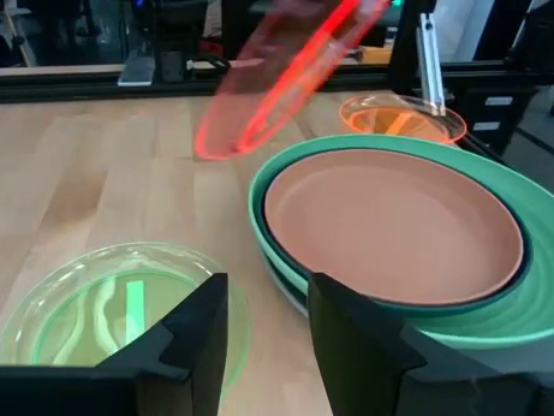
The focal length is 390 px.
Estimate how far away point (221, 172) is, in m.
0.43
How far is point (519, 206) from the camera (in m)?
0.33
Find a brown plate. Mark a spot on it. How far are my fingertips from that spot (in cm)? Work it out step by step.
Where the fingertips would meet: at (266, 288), depth ≈ 11.0 cm
Brown plate: at (386, 221), depth ≈ 32.6 cm
Ahead = object depth - fingertip depth = 32.6 - 11.0 = 21.6 cm
Right of the fingertips ≈ 12.1 cm
Down from the fingertips ≈ -1.8 cm
Straight-line distance = √(ahead² + right² + down²) = √(21.6² + 12.1² + (-1.8)²) = 24.8 cm
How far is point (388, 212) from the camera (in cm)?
33.4
